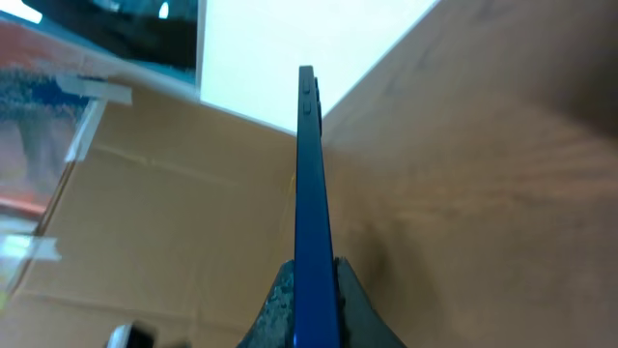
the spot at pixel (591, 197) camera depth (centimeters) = 21.4
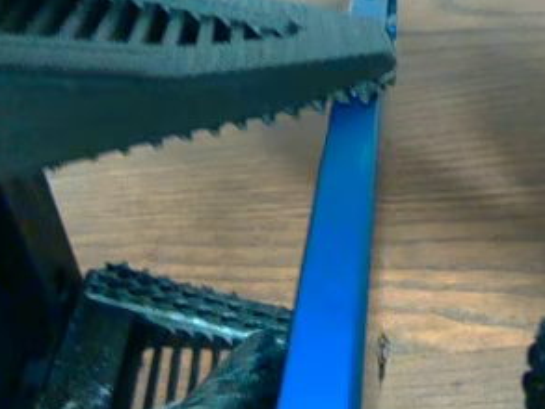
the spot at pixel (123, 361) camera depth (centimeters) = 15.8
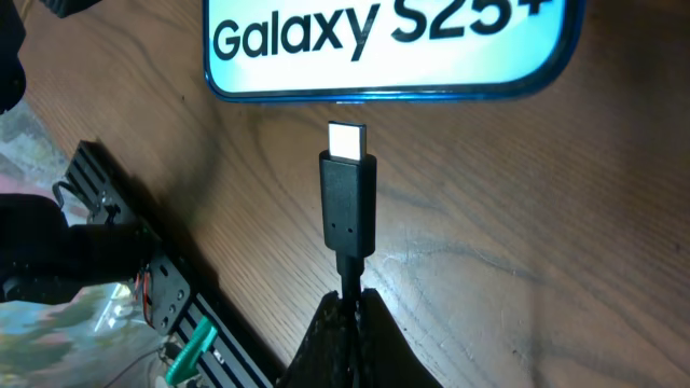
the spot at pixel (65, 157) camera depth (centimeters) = 53.1
